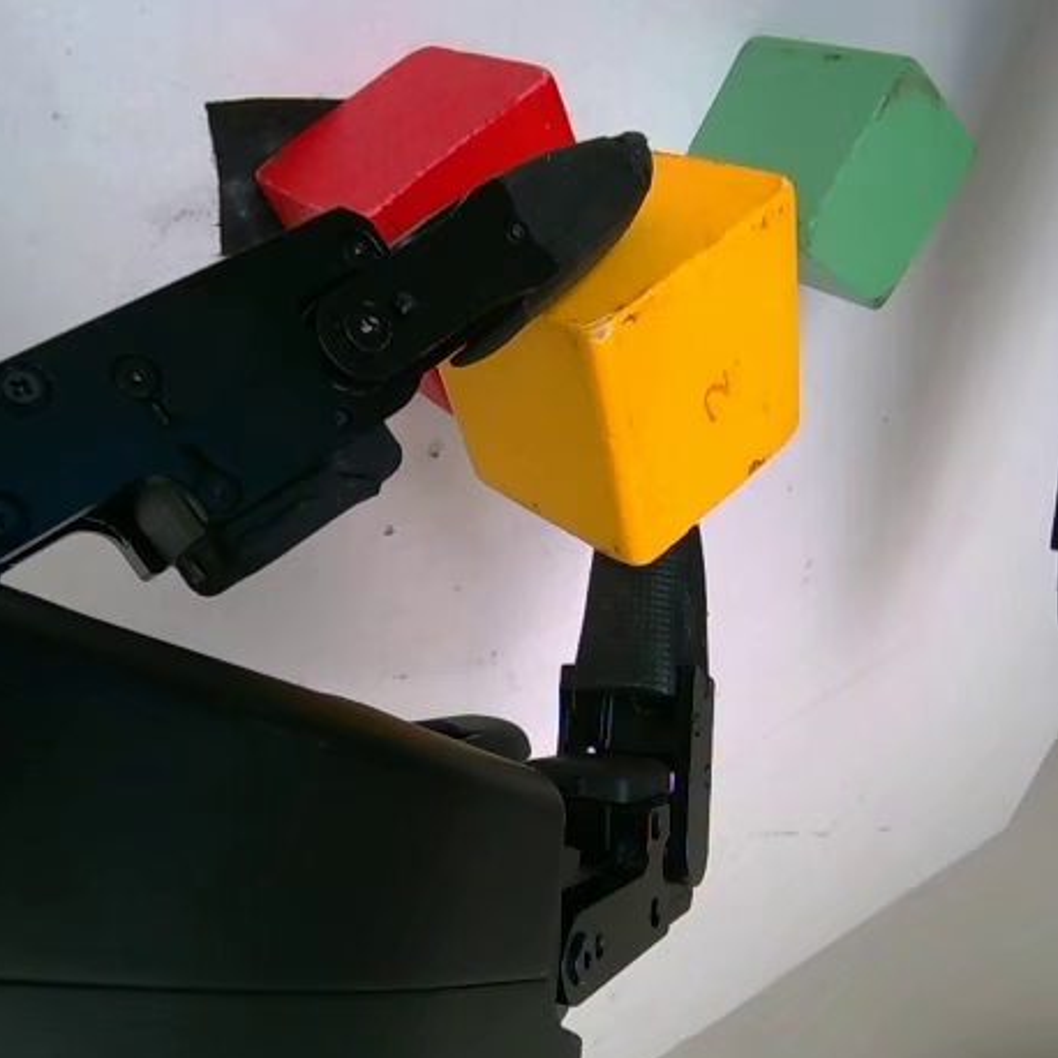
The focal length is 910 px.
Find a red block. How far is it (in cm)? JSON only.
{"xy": [444, 121], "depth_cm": 16.4}
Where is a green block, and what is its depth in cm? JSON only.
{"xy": [853, 125], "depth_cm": 21.2}
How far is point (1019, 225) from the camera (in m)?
0.360
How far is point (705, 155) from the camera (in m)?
0.243
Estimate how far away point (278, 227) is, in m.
0.196
